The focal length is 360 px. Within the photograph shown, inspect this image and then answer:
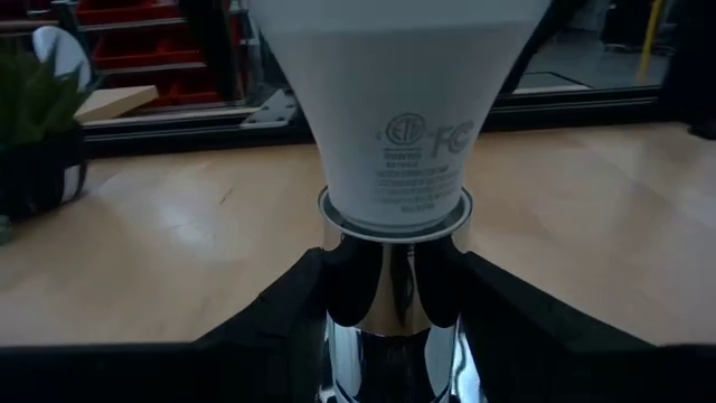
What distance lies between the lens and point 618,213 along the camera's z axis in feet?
0.74

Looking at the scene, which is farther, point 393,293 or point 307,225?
point 307,225

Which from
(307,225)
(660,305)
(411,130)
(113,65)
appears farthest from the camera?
(113,65)

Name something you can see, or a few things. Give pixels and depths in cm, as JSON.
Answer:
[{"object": "socket stem", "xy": [391, 292], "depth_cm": 8.3}]

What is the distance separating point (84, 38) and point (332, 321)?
10.811ft

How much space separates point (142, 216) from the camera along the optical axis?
261 millimetres

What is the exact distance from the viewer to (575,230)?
8.36 inches

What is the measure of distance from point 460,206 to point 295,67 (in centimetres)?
4.7

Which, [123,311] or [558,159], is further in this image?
[558,159]

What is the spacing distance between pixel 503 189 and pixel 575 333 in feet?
0.71

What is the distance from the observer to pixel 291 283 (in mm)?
82

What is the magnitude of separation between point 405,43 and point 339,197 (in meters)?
0.04

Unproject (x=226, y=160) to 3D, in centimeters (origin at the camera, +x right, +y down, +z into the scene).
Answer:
(-12.8, -4.2, 34.4)

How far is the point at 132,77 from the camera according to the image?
2.54 metres

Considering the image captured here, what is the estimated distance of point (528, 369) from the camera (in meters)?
0.07

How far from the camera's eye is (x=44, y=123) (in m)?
0.25

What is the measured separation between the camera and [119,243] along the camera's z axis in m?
0.23

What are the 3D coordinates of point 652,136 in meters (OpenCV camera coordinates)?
(0.269, -0.063, 0.331)
